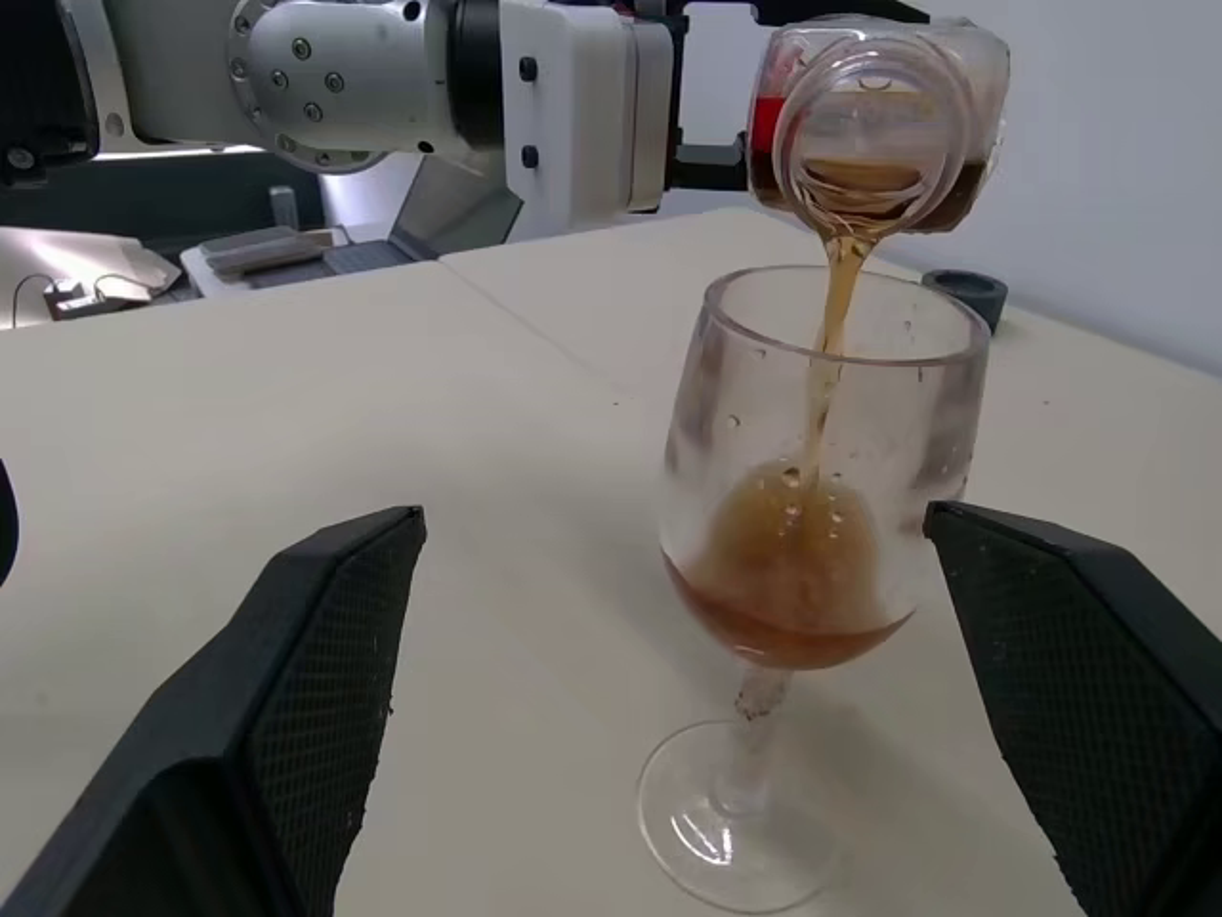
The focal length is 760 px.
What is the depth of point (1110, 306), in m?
0.569
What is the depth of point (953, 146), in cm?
14.4
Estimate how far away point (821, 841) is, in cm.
23.1
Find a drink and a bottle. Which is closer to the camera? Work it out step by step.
Drink: pixel (778, 583), depth ≈ 17.0 cm
Bottle: pixel (875, 113), depth ≈ 14.6 cm
Comparison: 14.6 < 17.0
Closer: bottle
